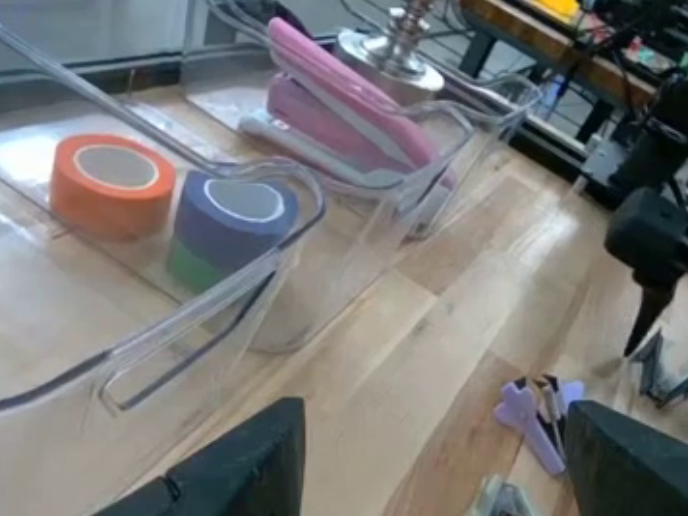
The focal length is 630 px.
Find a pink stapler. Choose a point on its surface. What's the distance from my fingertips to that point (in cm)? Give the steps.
Where the fingertips would meet: pixel (439, 439), depth ~ 11.0 cm
Pink stapler: pixel (331, 118), depth ~ 45.4 cm
Ahead = object depth - fingertip depth = 45.4 - 11.0 = 34.4 cm
Right of the fingertips ~ -4.7 cm
Down from the fingertips ~ -17.3 cm
Distance = sqrt(ahead**2 + right**2 + down**2) = sqrt(34.4**2 + (-4.7)**2 + (-17.3)**2) = 38.8 cm
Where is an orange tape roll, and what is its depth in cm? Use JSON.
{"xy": [113, 178], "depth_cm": 32.4}
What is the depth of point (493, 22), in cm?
179.1
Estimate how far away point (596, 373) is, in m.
0.422
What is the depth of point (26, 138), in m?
0.367
